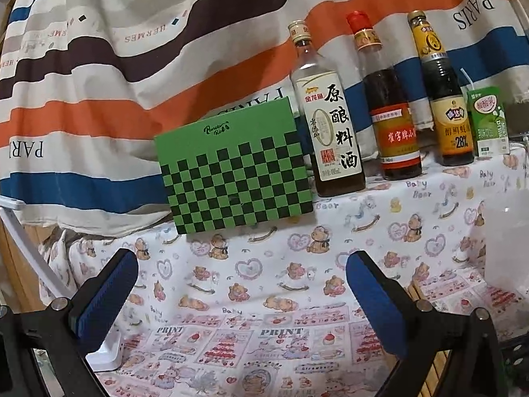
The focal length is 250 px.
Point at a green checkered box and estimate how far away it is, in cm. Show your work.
Position in the image: (231, 169)
Opposite edges: (165, 188), (302, 153)
Span in pixels = √((302 − 165)² + (188 − 153)²) = 141 px
Actual span ≈ 17.2 cm
Distance from the camera = focal length × actual span ÷ span in pixels = 250 × 17.2 ÷ 141 = 30.5 cm
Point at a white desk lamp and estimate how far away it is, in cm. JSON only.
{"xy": [108, 358], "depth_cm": 22.0}
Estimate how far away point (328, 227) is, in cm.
28.8
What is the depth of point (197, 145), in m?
0.288
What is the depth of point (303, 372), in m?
0.184
